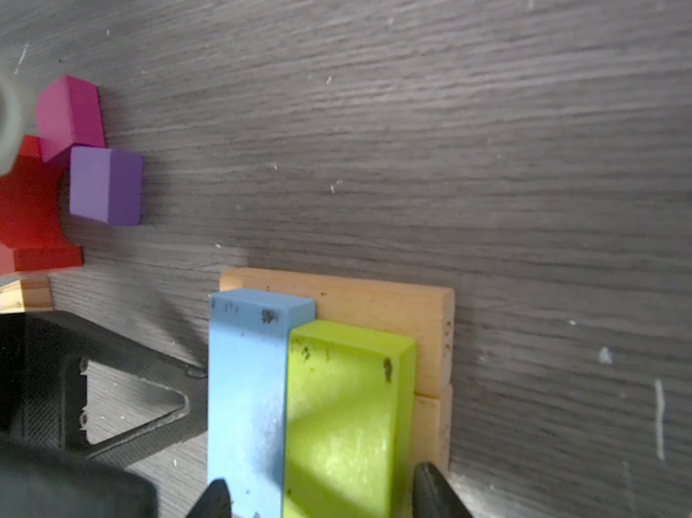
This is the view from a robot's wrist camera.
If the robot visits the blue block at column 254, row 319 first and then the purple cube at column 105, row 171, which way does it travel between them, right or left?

left

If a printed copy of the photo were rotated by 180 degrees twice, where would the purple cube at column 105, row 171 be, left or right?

left

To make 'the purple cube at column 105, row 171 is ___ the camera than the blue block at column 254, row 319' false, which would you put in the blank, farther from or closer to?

closer to

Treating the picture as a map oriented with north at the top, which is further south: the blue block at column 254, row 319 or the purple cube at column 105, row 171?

the blue block

